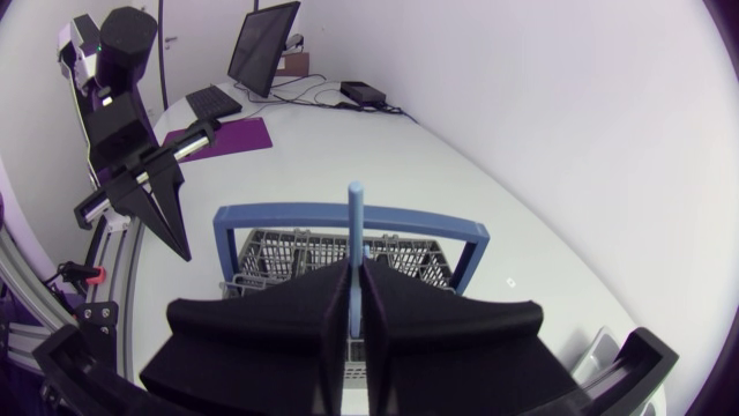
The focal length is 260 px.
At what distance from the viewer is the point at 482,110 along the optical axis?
70.5cm

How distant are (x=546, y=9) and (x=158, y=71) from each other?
3.005 m

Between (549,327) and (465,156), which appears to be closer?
(549,327)

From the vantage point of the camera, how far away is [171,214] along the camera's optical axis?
0.174 metres

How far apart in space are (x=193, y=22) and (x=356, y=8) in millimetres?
1779

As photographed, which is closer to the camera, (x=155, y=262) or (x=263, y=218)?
(x=263, y=218)

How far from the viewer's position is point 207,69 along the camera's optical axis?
6.859 ft

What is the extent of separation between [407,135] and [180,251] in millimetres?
799

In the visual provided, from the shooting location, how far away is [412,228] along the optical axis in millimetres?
174

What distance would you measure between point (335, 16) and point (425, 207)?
1575 millimetres

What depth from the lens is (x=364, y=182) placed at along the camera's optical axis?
0.605 m

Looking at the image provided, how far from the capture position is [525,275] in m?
0.415

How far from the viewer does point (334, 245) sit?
289mm

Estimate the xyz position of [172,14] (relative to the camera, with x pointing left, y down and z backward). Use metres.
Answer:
(1.817, -1.759, -1.603)

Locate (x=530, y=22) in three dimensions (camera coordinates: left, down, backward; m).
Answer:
(-0.448, -0.450, -0.464)

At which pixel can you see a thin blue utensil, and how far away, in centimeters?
[357,220], 9.0 centimeters

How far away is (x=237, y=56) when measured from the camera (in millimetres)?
1141

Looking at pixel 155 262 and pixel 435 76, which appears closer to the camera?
pixel 155 262
